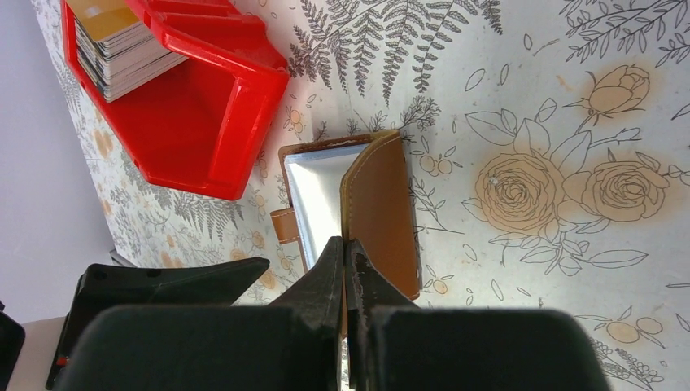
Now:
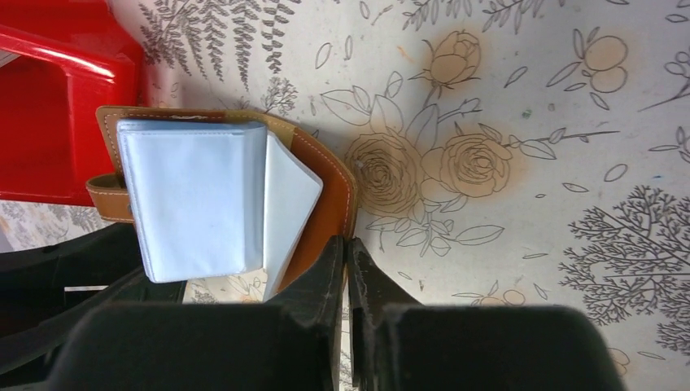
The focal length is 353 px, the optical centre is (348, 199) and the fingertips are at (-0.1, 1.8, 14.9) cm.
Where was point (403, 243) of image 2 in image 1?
[528, 259]
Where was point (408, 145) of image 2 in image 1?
[552, 167]
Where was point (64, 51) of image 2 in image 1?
[238, 61]
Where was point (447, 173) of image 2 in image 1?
[590, 196]
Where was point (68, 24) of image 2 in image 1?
[237, 39]
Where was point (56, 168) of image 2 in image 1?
[195, 160]
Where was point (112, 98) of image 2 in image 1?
[264, 105]
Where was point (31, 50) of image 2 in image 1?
[216, 59]
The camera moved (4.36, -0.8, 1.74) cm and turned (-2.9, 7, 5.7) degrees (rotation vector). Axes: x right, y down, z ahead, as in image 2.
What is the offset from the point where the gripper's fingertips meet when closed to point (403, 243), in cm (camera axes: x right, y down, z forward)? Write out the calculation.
In image 1: (528, 259)
Lens distortion: small
With the camera's turn undone = (528, 259) rotated by (2.9, -7, -5.7) degrees = (480, 223)
Disparity in x = 480 − 403 = 77 px
Pixels from centre = 480 − 348 = 132 px
Depth = (focal length × move right − pixels from centre × move ahead) / disparity = (353 × 4.36 − 132 × 1.74) / 77 = (1539.08 − 229.68) / 77 = 1309.4 / 77 = 17.0 cm
Right of the camera = (x − centre x) × depth / focal length = (403 − 348) × 17.0 / 353 = 2.6 cm
Down from the camera = (y − centre y) × depth / focal length = (243 − 199) × 17.0 / 353 = 2.1 cm
Offset = (right, down, depth) − fingertips = (2.6, 2.1, 17.0) − (-0.1, 1.8, 14.9) = (2.7, 0.3, 2.1) cm
Between the fingers? maybe
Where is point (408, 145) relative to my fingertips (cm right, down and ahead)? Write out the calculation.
In image 1: (552, 167)
Lens distortion: small
With the camera's turn undone = (552, 167) rotated by (2.9, -7, -5.7) degrees = (495, 134)
Disparity in x = 495 − 408 = 87 px
Pixels from centre = 495 − 348 = 147 px
Depth = (focal length × move right − pixels from centre × move ahead) / disparity = (353 × 4.36 − 147 × 1.74) / 87 = (1539.08 − 255.78) / 87 = 1283.3 / 87 = 14.8 cm
Right of the camera = (x − centre x) × depth / focal length = (408 − 348) × 14.8 / 353 = 2.5 cm
Down from the camera = (y − centre y) × depth / focal length = (145 − 199) × 14.8 / 353 = -2.3 cm
Offset = (right, down, depth) − fingertips = (2.5, -2.3, 14.8) − (-0.1, 1.8, 14.9) = (2.6, -4.1, -0.1) cm
Between the fingers? no
